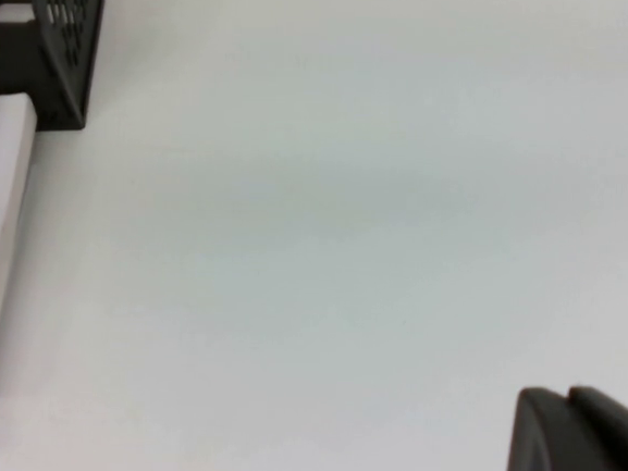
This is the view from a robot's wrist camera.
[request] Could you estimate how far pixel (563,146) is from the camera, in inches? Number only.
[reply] 17.9
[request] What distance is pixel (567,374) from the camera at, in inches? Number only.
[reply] 15.1
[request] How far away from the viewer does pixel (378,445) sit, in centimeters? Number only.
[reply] 35.7
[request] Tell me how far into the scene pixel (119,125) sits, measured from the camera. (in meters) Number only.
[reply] 0.440
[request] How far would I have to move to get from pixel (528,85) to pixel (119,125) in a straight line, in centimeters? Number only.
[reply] 28.5
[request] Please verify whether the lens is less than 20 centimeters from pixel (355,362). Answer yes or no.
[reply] no
